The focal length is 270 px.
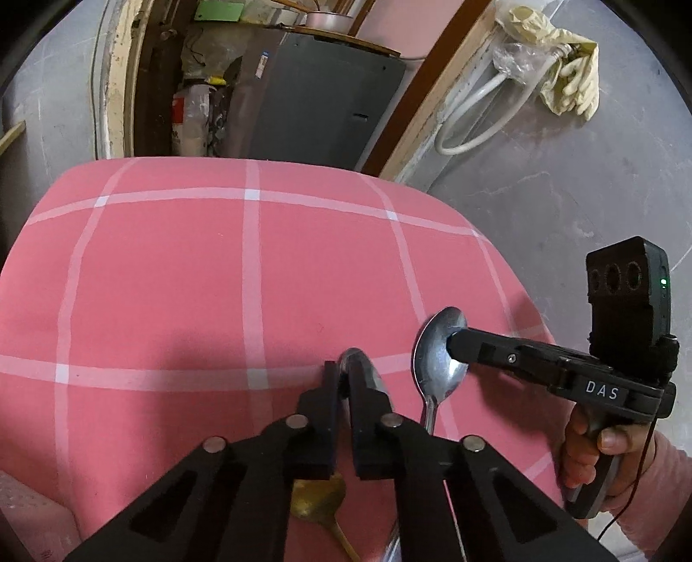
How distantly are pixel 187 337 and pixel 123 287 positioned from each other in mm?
45

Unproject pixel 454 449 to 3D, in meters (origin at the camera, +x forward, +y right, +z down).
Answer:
(0.070, 0.036, 0.047)

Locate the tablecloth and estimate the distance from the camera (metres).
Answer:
(172, 281), 0.111 metres

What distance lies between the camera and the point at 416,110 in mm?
552

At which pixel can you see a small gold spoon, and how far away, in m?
(318, 501), 0.088 m

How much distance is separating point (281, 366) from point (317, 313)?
3.4 centimetres

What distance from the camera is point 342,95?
0.728m

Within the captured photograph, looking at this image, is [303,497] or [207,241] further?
[207,241]

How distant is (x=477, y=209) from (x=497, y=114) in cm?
27.0

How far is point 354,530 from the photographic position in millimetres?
89

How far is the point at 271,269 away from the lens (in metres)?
0.135

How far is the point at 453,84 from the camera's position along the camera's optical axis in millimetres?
443

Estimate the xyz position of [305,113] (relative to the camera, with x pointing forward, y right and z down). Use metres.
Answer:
(0.745, -0.124, -0.645)

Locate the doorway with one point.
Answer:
(277, 13)

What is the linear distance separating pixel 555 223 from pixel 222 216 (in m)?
0.631

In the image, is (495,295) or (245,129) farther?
(245,129)

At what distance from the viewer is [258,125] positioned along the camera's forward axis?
28.33 inches

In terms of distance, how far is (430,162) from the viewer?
25.52 inches

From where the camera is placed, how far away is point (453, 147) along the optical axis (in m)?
0.574

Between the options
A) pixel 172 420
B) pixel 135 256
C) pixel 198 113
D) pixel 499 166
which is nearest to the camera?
pixel 172 420
